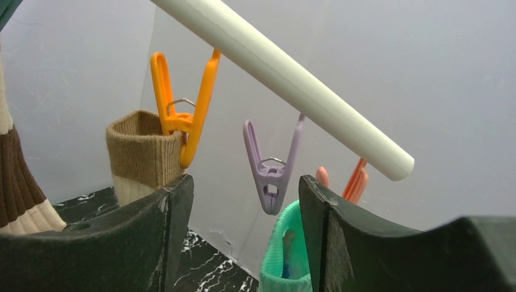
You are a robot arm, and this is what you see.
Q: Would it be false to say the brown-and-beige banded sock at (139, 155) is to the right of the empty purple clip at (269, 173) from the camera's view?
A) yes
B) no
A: A
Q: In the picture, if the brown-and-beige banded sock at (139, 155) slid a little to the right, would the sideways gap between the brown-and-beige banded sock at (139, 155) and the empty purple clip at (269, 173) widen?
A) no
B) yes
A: A
